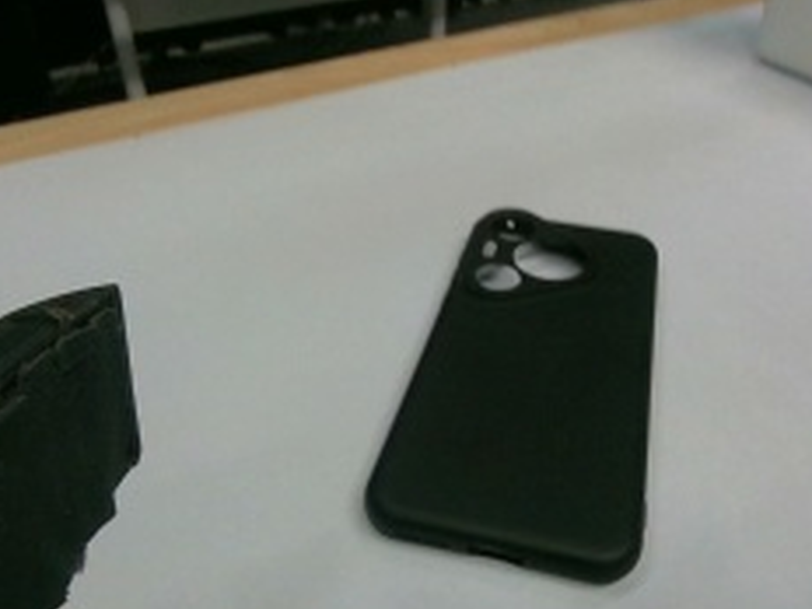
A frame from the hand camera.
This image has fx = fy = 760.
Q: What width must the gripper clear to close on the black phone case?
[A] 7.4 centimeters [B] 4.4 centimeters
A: [A] 7.4 centimeters
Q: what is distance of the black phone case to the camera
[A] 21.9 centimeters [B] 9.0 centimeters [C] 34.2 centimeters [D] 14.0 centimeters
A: [A] 21.9 centimeters
